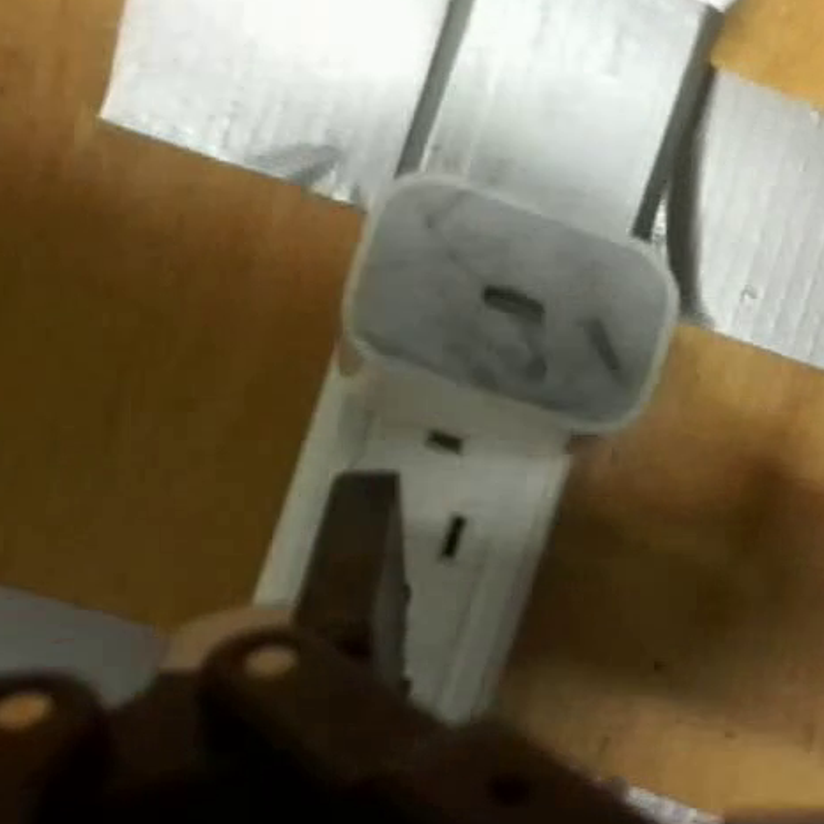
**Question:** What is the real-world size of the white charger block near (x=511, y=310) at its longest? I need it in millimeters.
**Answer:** 42

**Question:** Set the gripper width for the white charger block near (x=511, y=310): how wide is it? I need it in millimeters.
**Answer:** 27

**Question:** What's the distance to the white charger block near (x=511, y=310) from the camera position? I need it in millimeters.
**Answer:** 168

